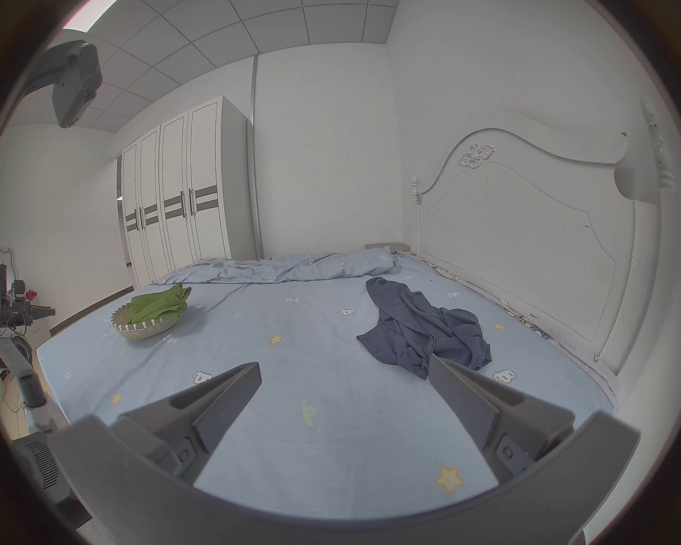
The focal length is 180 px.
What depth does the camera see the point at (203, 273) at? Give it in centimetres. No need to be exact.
96 cm
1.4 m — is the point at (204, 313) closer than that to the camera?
yes
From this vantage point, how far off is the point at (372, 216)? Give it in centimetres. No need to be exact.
184 cm
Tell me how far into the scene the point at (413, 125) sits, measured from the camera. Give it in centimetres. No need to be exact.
115 cm
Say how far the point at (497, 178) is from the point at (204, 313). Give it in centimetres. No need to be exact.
117 cm
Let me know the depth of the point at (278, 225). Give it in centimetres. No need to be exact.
188 cm
